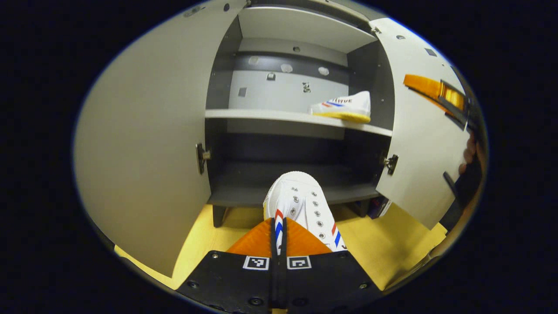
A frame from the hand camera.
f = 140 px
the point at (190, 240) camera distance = 24.7 cm
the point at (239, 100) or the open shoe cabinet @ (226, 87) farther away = The point at (239, 100)
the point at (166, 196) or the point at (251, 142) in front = The point at (166, 196)
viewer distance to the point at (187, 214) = 17.2 cm
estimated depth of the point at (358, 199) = 31.1 cm
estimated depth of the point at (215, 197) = 27.4 cm
